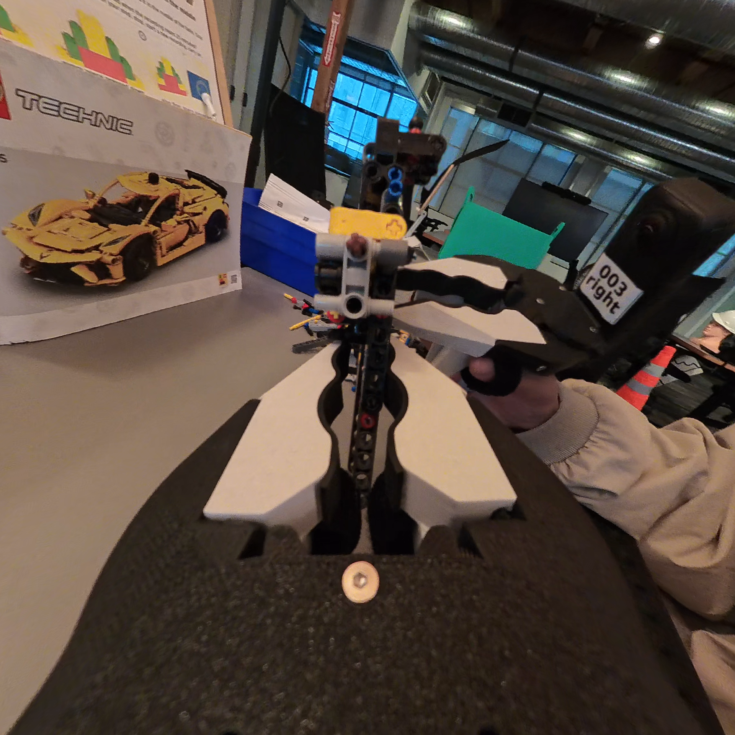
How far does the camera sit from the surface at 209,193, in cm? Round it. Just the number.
35
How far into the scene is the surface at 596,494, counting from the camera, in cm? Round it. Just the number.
28
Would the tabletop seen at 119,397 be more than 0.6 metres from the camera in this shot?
no
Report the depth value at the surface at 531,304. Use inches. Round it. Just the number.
8
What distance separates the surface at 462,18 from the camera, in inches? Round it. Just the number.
154
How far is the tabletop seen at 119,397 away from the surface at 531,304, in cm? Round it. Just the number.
31
